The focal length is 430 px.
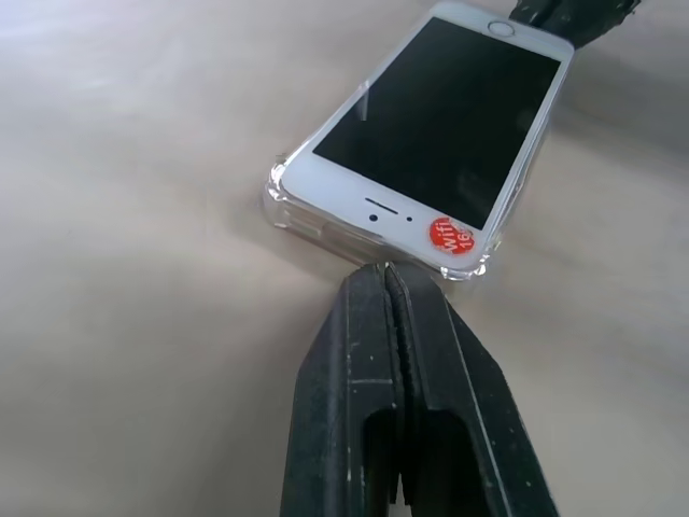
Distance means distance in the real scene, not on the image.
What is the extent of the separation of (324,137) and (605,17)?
126mm

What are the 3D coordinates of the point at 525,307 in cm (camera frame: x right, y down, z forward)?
(4.9, 1.3, 11.3)

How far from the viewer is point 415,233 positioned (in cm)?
10.8

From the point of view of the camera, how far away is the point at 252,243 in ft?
0.369

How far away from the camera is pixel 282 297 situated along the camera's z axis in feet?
0.346

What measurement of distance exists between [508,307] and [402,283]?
0.050 m

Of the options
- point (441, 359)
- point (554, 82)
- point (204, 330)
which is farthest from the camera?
point (554, 82)

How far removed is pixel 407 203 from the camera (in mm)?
110

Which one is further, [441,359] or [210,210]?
[210,210]

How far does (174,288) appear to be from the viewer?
0.101 m

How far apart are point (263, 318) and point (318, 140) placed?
0.049 metres

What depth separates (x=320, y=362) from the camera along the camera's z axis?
0.214 feet

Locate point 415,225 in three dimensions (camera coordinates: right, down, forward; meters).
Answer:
(0.018, -0.009, 0.109)

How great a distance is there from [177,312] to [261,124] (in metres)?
0.067

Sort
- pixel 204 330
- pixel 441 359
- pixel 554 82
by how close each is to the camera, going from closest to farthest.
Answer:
pixel 441 359
pixel 204 330
pixel 554 82

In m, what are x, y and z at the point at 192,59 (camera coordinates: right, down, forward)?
(-0.053, -0.070, 0.146)

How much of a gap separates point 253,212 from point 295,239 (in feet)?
0.046

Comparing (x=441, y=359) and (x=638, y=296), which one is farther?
(x=638, y=296)

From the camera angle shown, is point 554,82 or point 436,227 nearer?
point 436,227

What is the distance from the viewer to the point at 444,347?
6.4 centimetres

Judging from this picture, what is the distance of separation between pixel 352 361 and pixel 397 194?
0.057m

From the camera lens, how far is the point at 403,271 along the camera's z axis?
84 mm

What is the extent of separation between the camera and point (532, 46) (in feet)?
0.518
